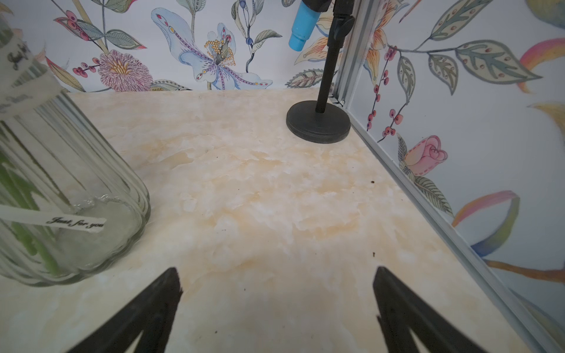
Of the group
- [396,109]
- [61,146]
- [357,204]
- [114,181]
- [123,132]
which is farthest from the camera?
[396,109]

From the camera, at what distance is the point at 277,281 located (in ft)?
0.563

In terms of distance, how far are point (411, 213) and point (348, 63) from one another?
344 mm

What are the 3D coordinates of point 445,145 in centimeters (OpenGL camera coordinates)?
(24.6, 3.2, -28.6)

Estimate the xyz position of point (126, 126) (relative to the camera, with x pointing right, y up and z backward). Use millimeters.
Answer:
(-238, 63, -313)

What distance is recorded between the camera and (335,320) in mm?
155

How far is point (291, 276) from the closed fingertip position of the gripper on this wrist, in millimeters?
90

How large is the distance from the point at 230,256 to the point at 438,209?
1.030ft

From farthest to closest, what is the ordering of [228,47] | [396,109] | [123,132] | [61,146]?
1. [228,47]
2. [396,109]
3. [123,132]
4. [61,146]

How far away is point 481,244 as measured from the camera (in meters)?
0.253

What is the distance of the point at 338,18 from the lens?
0.251 metres

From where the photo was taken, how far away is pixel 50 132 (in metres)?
0.117

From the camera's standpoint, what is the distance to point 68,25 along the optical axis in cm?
32.3

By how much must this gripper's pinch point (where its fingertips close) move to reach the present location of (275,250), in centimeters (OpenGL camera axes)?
(-0.1, -2.2, -9.5)

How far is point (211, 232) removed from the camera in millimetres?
199

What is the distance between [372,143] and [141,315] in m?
0.437

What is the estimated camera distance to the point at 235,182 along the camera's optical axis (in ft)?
0.812

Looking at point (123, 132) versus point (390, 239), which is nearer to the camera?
point (390, 239)

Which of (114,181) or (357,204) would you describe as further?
(357,204)

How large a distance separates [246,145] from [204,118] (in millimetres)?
103

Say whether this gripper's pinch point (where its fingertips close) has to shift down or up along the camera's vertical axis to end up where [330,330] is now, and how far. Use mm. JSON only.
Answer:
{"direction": "down", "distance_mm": 64}

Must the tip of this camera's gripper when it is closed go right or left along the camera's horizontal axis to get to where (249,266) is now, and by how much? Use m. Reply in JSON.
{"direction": "left", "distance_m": 0.025}

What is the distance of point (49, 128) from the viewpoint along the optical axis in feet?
0.381

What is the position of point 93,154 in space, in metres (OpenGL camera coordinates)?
(-0.132, 0.010, -0.143)

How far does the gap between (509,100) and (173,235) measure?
1.252 ft

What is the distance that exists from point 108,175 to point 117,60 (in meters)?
0.329
